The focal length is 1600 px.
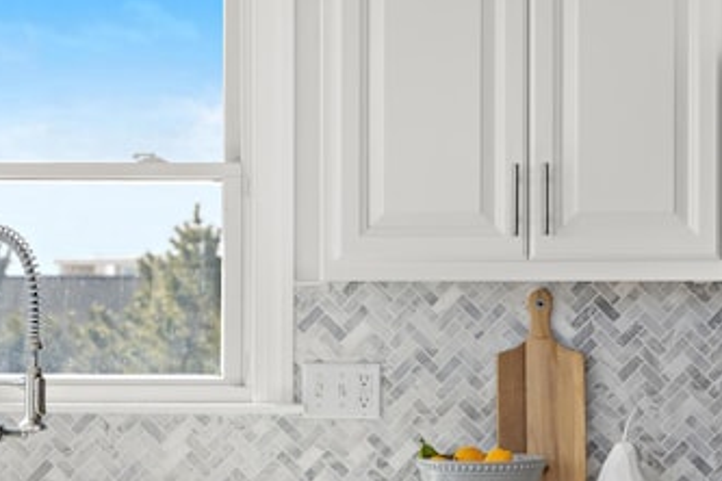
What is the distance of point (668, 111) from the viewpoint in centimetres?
325

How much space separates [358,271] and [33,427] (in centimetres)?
72

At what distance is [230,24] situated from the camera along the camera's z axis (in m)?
3.55

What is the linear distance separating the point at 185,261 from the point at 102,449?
46cm

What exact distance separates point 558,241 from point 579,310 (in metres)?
0.34

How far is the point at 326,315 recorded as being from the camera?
11.4 feet

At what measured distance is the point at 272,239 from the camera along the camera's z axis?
3.49 metres

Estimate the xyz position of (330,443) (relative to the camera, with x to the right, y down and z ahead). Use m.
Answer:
(-0.07, 0.44, 3.47)

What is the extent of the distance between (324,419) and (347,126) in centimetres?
66

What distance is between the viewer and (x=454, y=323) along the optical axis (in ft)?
11.5

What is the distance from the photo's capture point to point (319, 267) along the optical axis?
3.42m

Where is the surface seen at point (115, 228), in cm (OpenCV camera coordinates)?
(-55, -3, 353)

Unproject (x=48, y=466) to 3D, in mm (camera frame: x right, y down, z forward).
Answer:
(-676, 490, 3408)

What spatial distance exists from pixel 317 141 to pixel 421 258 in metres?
0.42

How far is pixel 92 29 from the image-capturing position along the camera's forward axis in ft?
11.6

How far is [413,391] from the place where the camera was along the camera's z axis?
3489 millimetres

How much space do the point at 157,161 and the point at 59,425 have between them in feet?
2.04

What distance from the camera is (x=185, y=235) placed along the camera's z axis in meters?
3.54
